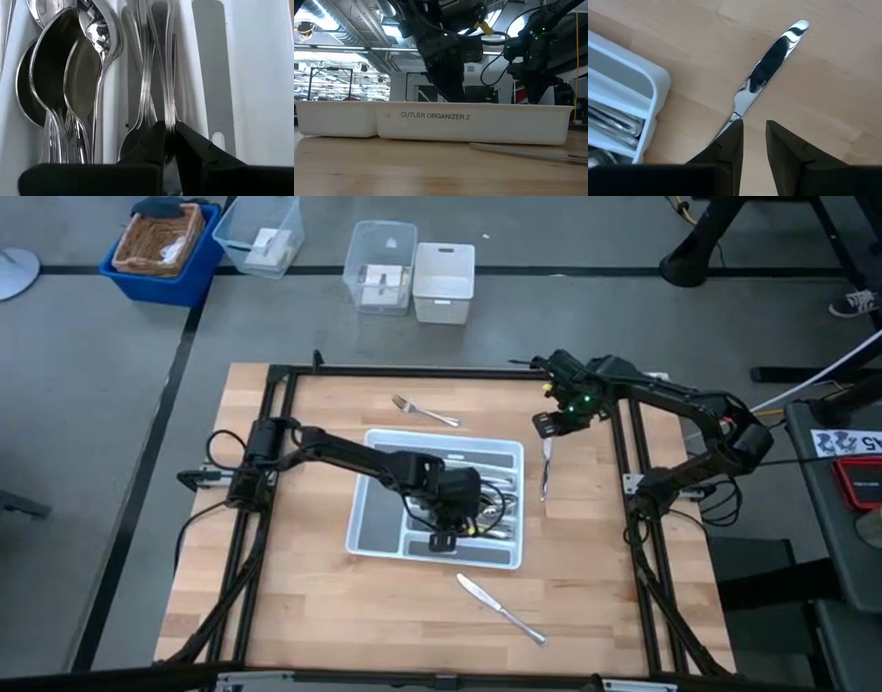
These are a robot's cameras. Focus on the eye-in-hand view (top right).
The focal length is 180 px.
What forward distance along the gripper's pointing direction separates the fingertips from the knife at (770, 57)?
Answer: roughly 0.082 m
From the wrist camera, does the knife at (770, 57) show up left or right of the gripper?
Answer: right
